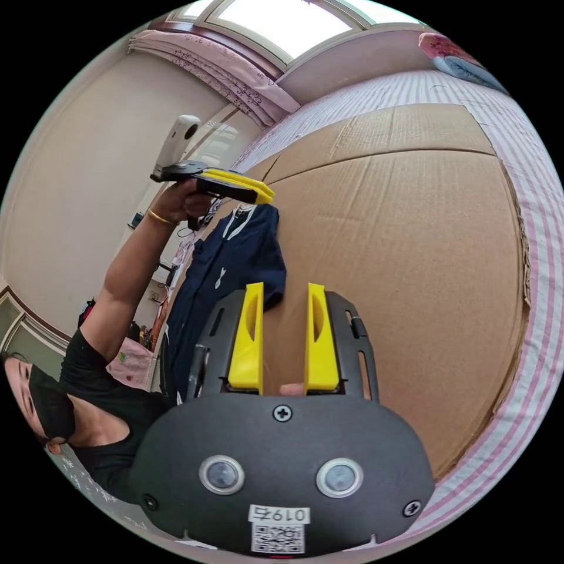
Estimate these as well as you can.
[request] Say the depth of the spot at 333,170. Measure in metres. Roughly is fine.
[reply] 0.43 metres.
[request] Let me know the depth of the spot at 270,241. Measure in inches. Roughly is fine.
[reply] 18 inches.
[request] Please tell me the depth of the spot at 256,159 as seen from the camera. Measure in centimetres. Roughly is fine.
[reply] 151 centimetres.
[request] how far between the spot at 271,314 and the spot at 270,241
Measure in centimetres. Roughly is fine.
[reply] 21 centimetres.
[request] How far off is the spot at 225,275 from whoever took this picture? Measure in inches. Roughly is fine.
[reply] 24 inches.
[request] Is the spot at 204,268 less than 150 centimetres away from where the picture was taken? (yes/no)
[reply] Yes.
